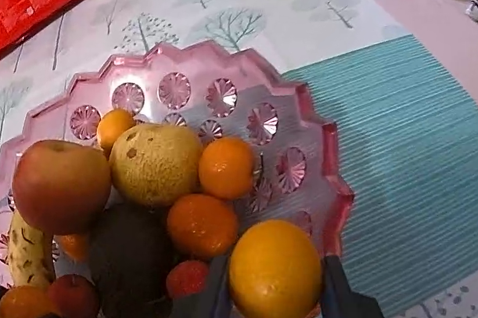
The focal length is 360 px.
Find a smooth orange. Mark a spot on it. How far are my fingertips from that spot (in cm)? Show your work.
Where the fingertips would meet: pixel (277, 270), depth ≈ 12.9 cm
Smooth orange: pixel (275, 273), depth ≈ 10.1 cm
Forward = object depth - fingertip depth = 10.1 - 12.9 = -2.8 cm
Right of the fingertips ≈ -0.1 cm
Down from the fingertips ≈ -0.7 cm
Total distance = √(forward² + right² + down²) = √((-2.8)² + (-0.1)² + (-0.7)²) = 2.9 cm
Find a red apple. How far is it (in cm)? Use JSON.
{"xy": [62, 186], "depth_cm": 17.8}
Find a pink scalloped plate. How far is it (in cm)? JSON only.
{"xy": [332, 145], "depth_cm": 19.0}
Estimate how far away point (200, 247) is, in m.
0.202
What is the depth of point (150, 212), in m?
0.210
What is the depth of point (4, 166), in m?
0.227
